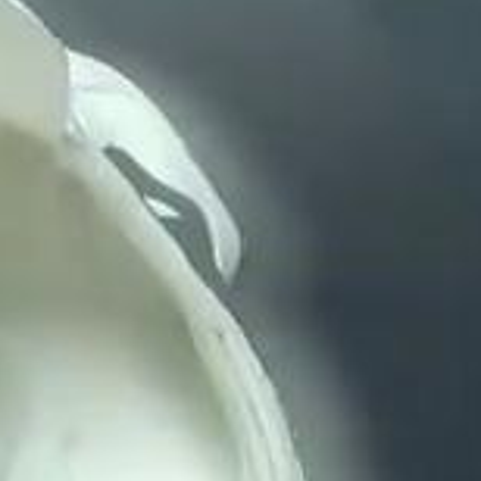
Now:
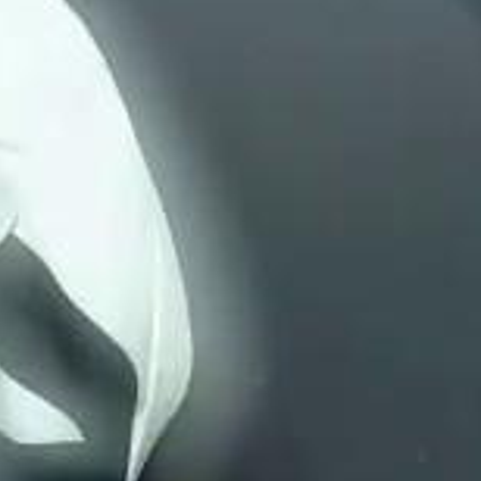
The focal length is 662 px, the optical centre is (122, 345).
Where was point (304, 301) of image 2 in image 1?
[298, 194]
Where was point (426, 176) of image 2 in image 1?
[352, 106]
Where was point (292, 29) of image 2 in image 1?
[238, 54]
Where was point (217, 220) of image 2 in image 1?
[227, 168]
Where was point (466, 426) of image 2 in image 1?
[435, 231]
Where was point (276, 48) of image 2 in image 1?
[232, 67]
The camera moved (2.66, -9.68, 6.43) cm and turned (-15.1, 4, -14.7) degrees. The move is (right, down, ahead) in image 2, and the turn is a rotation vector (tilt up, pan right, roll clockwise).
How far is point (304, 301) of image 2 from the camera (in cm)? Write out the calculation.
Same point in image 1: (298, 194)
Lens distortion: too large to triangulate
Estimated depth ≈ 17.6 cm
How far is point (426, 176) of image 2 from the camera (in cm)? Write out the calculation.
Same point in image 1: (352, 106)
Lens distortion: too large to triangulate
Estimated depth ≈ 18.2 cm
